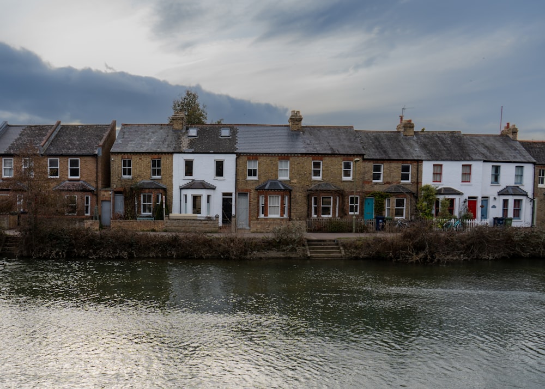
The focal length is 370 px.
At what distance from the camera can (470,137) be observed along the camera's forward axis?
35.9 m

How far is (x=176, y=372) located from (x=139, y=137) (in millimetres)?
26549

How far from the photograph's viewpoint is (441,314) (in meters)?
14.4

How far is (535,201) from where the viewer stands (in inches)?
1358

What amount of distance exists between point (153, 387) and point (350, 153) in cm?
2596

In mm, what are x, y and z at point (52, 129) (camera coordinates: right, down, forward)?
(-19752, -5786, 33250)

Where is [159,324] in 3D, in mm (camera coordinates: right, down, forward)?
(-3966, 4559, 13016)

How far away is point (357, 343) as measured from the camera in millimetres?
11812

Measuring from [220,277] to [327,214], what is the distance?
1454 centimetres

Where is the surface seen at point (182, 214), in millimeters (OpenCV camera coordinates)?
(-6866, 1565, 28422)

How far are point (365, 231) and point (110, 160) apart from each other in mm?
21979

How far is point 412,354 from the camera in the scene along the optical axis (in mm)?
11141

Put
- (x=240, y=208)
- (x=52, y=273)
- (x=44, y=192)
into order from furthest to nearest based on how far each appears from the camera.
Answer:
(x=240, y=208)
(x=44, y=192)
(x=52, y=273)

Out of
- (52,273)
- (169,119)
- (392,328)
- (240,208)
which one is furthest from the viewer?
(169,119)

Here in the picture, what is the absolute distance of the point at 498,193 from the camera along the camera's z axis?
33.2 m

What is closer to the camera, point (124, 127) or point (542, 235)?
point (542, 235)

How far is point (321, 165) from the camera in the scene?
31859mm

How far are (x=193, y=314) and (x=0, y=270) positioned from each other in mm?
12845

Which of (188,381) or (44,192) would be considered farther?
(44,192)

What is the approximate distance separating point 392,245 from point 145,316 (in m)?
16.4

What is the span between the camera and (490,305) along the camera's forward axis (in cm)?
1540

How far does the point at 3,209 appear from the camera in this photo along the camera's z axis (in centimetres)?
2769

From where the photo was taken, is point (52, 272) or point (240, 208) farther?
point (240, 208)
